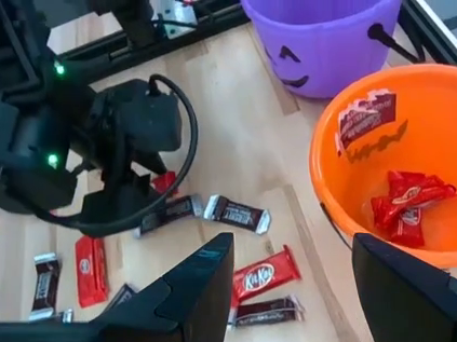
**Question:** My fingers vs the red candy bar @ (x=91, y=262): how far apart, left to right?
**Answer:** left by 220 mm

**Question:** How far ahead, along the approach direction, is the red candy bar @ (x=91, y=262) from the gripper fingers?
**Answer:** 260 mm

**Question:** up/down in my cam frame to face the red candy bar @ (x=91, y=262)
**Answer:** down

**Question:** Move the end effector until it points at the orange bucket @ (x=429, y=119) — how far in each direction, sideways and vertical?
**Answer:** right by 136 mm / up by 6 mm

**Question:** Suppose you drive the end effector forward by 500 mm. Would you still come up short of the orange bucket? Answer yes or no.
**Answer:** no

